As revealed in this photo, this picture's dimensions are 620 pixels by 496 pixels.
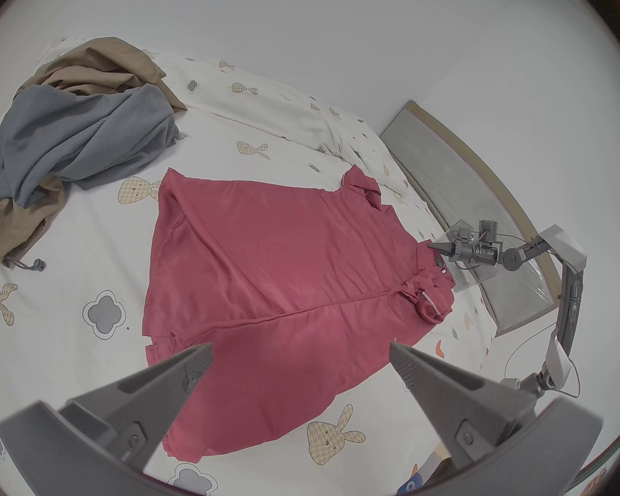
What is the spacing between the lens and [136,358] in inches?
4.55

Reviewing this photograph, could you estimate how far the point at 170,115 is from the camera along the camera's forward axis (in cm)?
22.7

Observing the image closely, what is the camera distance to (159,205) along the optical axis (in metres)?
0.201

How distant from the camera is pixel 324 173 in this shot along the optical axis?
504 mm

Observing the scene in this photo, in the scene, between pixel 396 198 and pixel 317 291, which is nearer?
pixel 317 291

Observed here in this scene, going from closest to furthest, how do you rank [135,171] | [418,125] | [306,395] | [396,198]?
[306,395], [135,171], [396,198], [418,125]

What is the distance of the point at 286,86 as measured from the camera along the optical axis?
0.704 meters

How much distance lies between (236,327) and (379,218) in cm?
41.3

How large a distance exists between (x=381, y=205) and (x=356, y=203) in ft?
0.409

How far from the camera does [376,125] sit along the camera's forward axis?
118.4cm

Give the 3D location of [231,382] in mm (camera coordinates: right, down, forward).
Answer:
(-72, 125, 142)

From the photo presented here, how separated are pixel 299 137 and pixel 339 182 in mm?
195

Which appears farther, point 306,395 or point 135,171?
point 135,171

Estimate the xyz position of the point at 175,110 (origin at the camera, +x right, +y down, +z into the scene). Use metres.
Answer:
(-0.323, -0.341, 0.333)

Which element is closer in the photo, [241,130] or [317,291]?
[317,291]

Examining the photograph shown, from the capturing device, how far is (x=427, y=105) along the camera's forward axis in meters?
1.085

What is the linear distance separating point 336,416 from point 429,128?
145.4 cm

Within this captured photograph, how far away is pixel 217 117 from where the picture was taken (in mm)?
411

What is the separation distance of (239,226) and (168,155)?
7.98 inches

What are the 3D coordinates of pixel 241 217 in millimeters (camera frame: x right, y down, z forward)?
(-100, -46, 266)

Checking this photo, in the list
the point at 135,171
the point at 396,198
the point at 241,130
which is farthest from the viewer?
the point at 396,198

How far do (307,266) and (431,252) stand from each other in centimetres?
44.4

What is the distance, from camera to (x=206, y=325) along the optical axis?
164 millimetres
